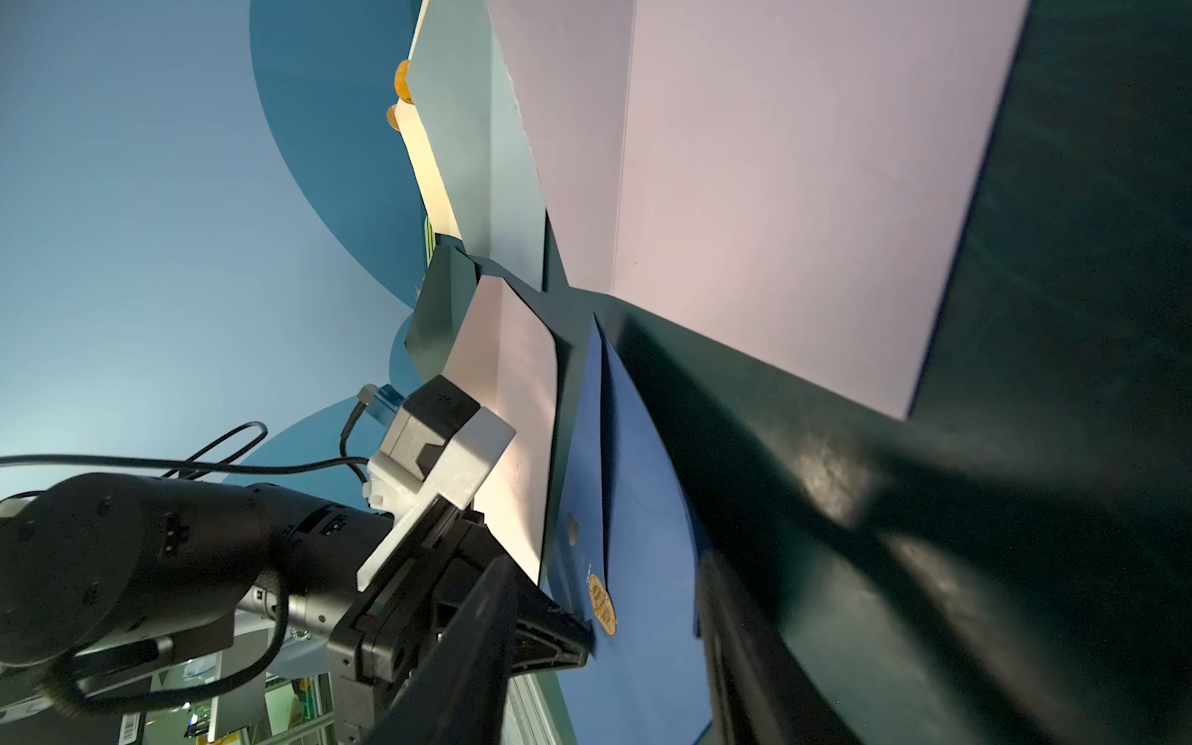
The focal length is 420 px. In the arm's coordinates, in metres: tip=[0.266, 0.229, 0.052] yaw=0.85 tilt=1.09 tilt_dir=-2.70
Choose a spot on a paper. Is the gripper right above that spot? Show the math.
Paper: at (759, 143)
Spot straight below the gripper: (741, 533)
Gap right in the picture ≈ 0.005 m
Gap up in the picture ≈ 0.096 m
Picture right, in the arm's axes = (cos(yaw), sin(yaw)) = (cos(0.85), sin(0.85)) = (0.660, 0.751)
Picture up, in the arm's axes = (-sin(yaw), cos(yaw)) = (-0.751, 0.660)
Move = gap right × picture right + gap up × picture up = 0.005 × (0.660, 0.751) + 0.096 × (-0.751, 0.660) = (-0.069, 0.067) m
New position = tip + move = (0.266, 0.229) + (-0.069, 0.067) = (0.197, 0.296) m
Distance to move = √((-0.069)² + 0.067²) = 0.096 m
Lined up (within 0.02 m)? 0.096 ≥ 0.02, so no
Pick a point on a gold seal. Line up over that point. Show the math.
Gold seal: at (602, 603)
Spot straight below the gripper: (741, 533)
Gap right in the picture ≈ -0.080 m
Gap up in the picture ≈ -0.070 m
Picture right, in the arm's axes = (cos(yaw), sin(yaw)) = (cos(0.85), sin(0.85)) = (0.660, 0.751)
Picture up, in the arm's axes = (-sin(yaw), cos(yaw)) = (-0.751, 0.660)
Move = gap right × picture right + gap up × picture up = -0.080 × (0.660, 0.751) + (-0.070) × (-0.751, 0.660) = (0.000, -0.106) m
New position = tip + move = (0.266, 0.229) + (0.000, -0.106) = (0.266, 0.123) m
Distance to move = √(0.000² + (-0.106)²) = 0.106 m
Lined up before moving (within 0.02 m)? 0.106 ≥ 0.02, so no
